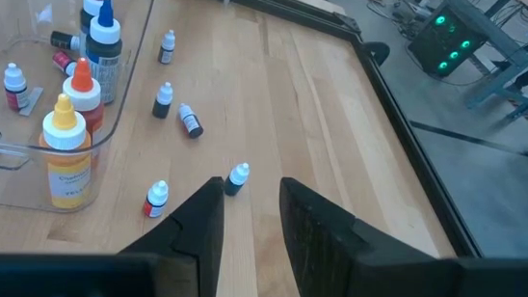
[request] Does the small dark bottle at <195, 130> lie more than 10 cm away from the gripper's fingertips in a direct line? (Y/N)
[reply] Y
[request] what sideways direction should the tiny bottle at <165, 94> move in to be centred in the image horizontally?
[reply] right
[request] Is advancing the gripper 41 cm enough to take its fingertips past the tiny bottle at <165, 94>? (Y/N)
[reply] Y
